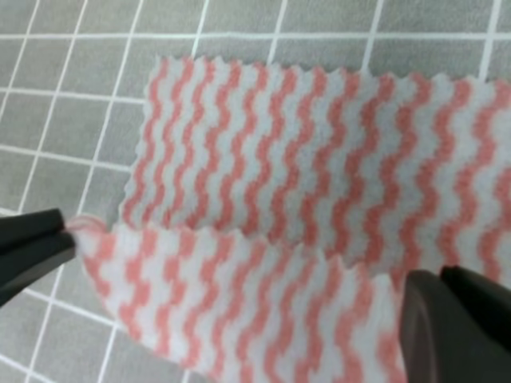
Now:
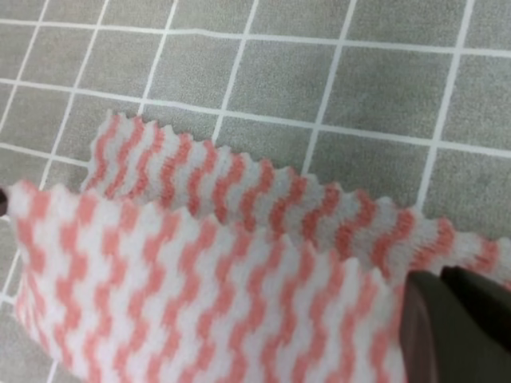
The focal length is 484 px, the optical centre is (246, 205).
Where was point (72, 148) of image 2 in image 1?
[131, 88]
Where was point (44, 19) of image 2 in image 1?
out of view
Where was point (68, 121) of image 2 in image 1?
[126, 64]
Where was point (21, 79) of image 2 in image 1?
[79, 32]
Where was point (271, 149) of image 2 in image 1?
[327, 63]
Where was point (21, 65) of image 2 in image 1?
[77, 20]
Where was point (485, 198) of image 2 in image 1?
out of view
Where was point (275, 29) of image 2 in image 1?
out of view
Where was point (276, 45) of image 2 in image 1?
out of view
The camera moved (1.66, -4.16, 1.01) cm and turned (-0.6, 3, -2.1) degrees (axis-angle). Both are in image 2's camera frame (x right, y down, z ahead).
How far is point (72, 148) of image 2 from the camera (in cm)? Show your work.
Match in image 1: (131, 88)
Lens distortion: small
With the camera's turn undone = (131, 88) rotated by (0.6, -3, 2.1) degrees = (108, 76)
Disparity in y = 76 − 148 = -72 px
Pixels from centre = 76 − 205 = -129 px
Depth = (focal length × move down − pixels from centre × move ahead) / disparity = (484 × (-4.16) − (-129) × 1.01) / (-72) = (-2013.44 − (-130.29)) / (-72) = -1883.15 / (-72) = 26.2 cm
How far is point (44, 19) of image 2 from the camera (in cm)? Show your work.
Match in image 1: out of view, so can't triangulate
Depth by eye ≈ 29.5 cm
